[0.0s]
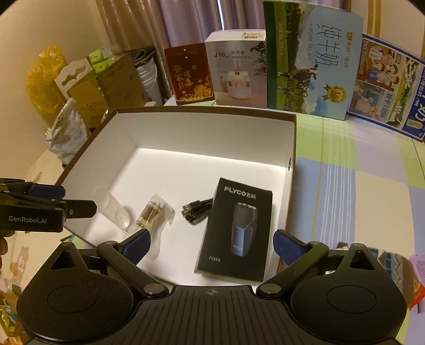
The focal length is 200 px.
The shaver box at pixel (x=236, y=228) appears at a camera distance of 23.2 centimetres.
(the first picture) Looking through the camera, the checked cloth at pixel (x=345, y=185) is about 29.6 centimetres away.
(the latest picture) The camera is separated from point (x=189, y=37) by 112.8 centimetres.
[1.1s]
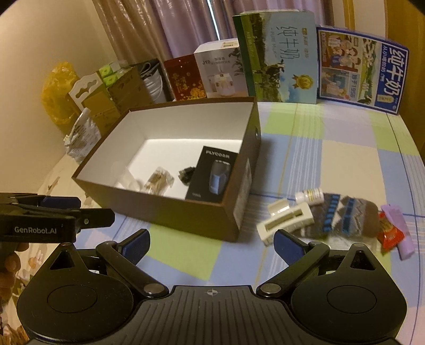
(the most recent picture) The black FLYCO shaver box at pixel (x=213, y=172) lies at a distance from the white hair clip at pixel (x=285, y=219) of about 13.9 centimetres.
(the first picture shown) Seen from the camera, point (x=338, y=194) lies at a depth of 29.0 centimetres.
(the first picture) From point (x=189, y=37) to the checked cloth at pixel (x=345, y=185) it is 139.4 centimetres.
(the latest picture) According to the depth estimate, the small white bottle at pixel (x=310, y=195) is 28.1 centimetres from the camera.
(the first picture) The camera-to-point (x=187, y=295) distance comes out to 5.4 centimetres.
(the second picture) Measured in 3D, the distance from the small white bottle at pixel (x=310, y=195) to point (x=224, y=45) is 43.7 centimetres.
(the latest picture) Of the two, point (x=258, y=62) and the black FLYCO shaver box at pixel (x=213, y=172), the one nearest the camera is the black FLYCO shaver box at pixel (x=213, y=172).
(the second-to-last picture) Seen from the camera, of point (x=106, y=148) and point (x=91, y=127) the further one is point (x=91, y=127).
